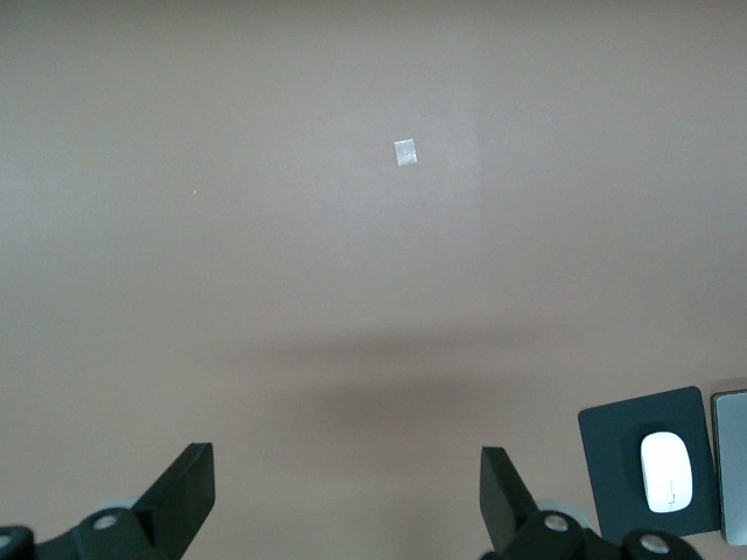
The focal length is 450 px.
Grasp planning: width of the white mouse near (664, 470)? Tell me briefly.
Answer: The estimated width of the white mouse near (664, 470) is 60 mm.
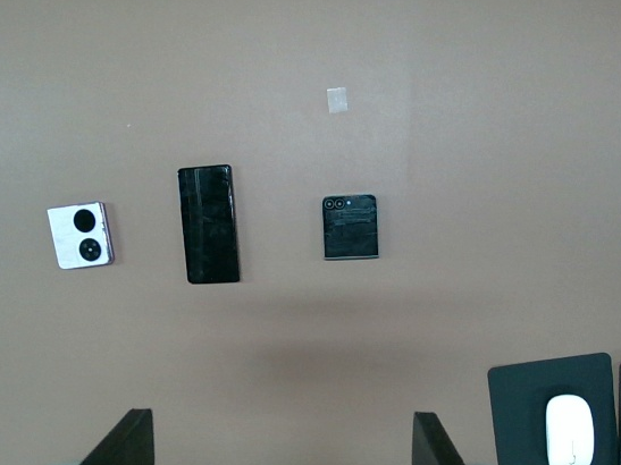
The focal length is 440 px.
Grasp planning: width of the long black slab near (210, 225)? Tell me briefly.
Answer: The estimated width of the long black slab near (210, 225) is 72 mm.
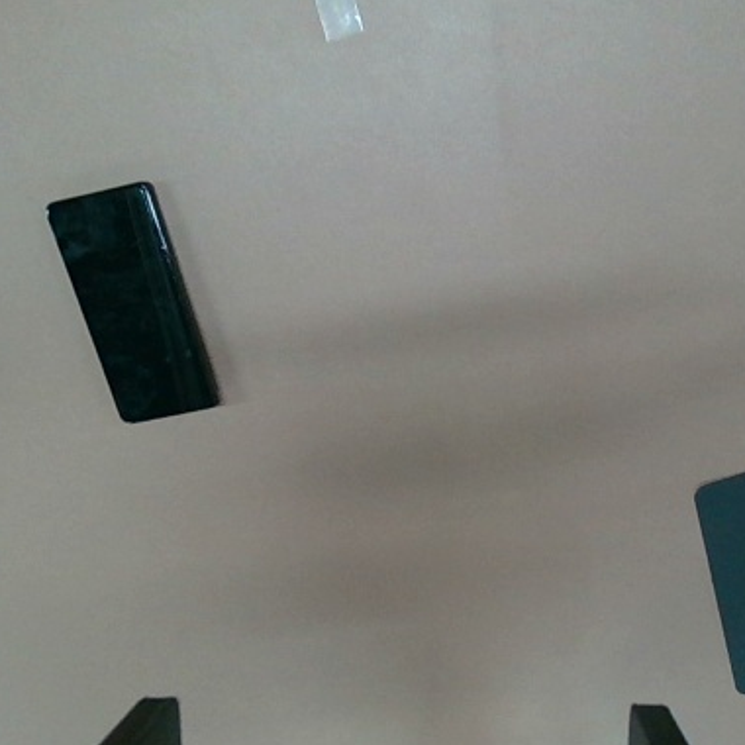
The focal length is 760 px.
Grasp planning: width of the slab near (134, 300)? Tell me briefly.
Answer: The estimated width of the slab near (134, 300) is 73 mm.
